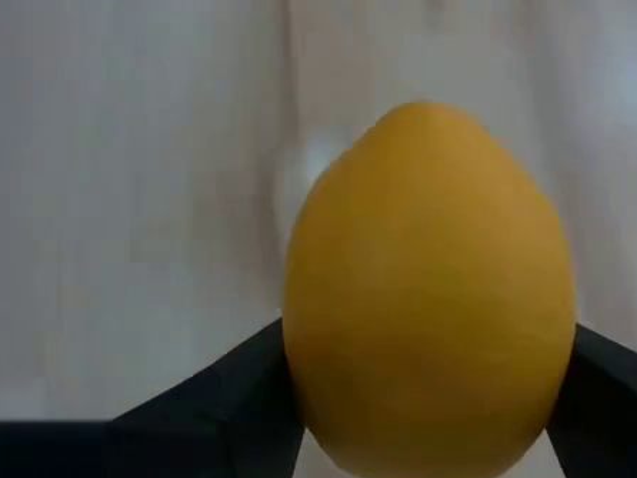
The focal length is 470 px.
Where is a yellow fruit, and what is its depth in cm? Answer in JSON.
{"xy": [430, 314], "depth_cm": 6.8}
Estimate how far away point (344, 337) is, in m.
0.07
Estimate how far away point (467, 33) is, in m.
0.24
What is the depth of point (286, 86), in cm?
20.5
